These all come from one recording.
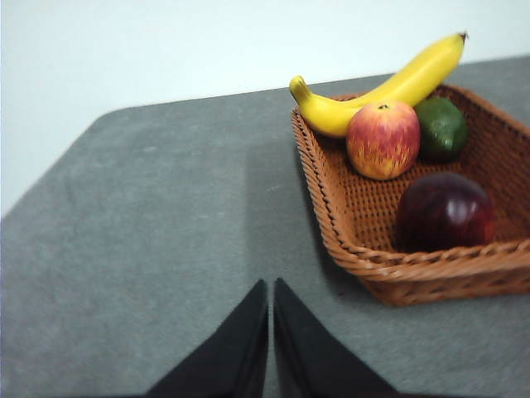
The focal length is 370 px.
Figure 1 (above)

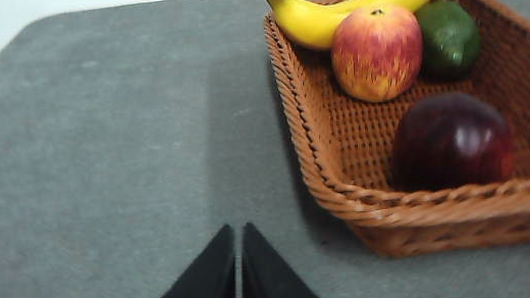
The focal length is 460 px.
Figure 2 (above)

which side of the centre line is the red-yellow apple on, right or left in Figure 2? right
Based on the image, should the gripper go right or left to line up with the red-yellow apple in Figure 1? right
